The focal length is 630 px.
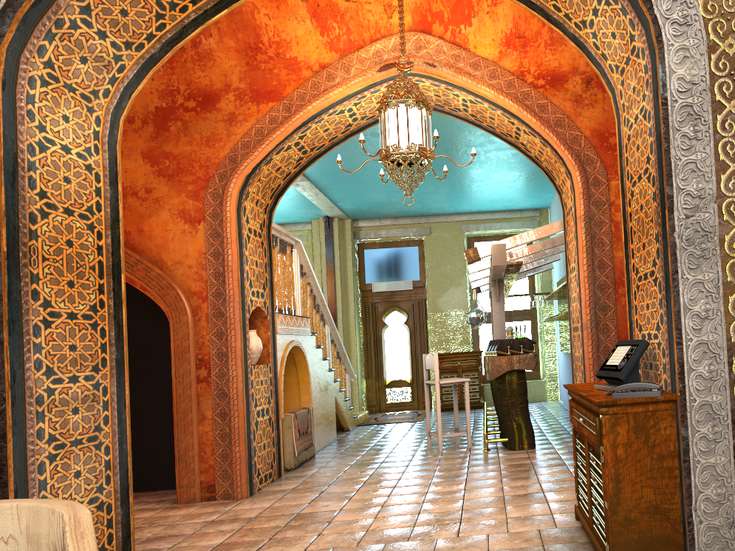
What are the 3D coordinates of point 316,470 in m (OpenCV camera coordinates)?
(-0.57, 2.40, 7.94)

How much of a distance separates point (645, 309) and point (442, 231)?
10826mm

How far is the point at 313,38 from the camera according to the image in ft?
23.0

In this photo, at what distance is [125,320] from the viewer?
497cm

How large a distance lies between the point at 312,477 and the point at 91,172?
13.9 feet

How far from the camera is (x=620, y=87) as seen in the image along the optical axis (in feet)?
13.8

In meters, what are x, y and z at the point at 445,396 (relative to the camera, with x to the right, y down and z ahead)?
(1.70, 2.63, 13.62)

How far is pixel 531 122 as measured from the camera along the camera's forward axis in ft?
21.7

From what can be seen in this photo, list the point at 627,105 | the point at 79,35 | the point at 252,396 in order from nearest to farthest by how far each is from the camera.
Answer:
the point at 627,105
the point at 79,35
the point at 252,396

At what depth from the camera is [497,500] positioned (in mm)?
5362

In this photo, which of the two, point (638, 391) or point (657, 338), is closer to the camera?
point (638, 391)

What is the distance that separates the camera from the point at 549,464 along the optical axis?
261 inches

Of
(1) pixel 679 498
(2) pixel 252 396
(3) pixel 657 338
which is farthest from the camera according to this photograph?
(2) pixel 252 396

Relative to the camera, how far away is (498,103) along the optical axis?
679 centimetres

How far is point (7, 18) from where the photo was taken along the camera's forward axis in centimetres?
403

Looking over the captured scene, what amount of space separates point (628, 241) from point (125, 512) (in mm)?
3936

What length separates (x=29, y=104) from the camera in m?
4.24

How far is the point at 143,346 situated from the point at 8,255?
13.8ft

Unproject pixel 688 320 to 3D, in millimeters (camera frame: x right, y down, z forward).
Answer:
(1701, 228, 3097)

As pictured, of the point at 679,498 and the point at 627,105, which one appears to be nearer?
the point at 679,498

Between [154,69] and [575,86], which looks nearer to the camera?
[154,69]

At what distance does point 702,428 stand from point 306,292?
7.40 meters

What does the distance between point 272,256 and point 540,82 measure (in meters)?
3.76
